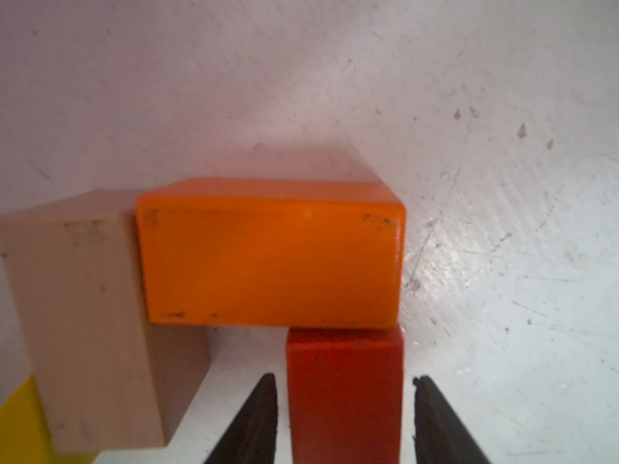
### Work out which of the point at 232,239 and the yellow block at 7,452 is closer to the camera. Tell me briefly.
Looks like the point at 232,239.

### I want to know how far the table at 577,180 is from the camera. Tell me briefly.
Somewhere near 9.0 cm.

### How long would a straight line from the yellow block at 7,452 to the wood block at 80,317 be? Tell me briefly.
My estimate is 4.5 cm.

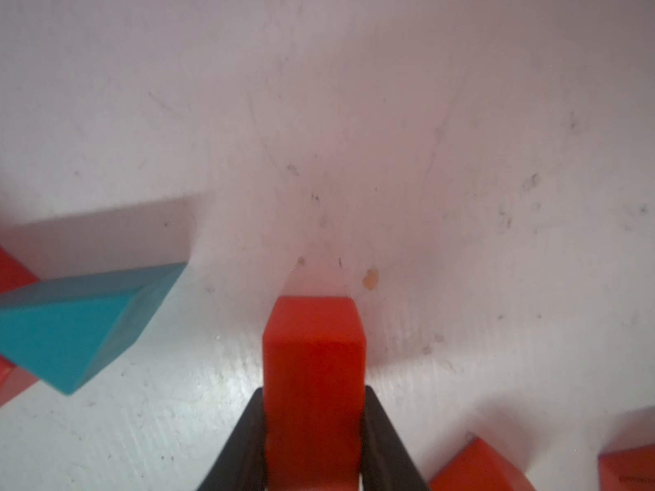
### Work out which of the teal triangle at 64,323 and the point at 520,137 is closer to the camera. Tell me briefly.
Looks like the teal triangle at 64,323.

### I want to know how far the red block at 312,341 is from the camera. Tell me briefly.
Somewhere near 7.3 cm.

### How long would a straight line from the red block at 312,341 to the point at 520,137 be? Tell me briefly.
My estimate is 9.6 cm.

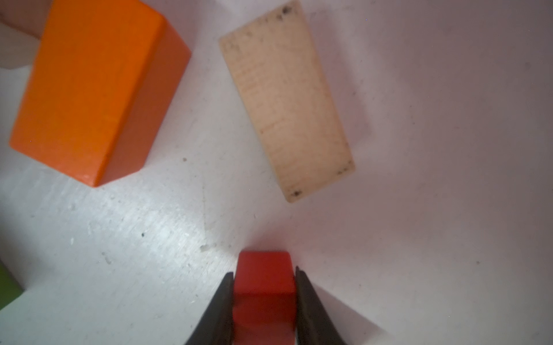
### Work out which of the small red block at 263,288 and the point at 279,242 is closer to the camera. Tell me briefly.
Looks like the small red block at 263,288.

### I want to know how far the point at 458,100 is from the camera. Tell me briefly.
Somewhere near 10.4 cm.

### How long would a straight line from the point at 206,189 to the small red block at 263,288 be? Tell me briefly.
My estimate is 5.2 cm.

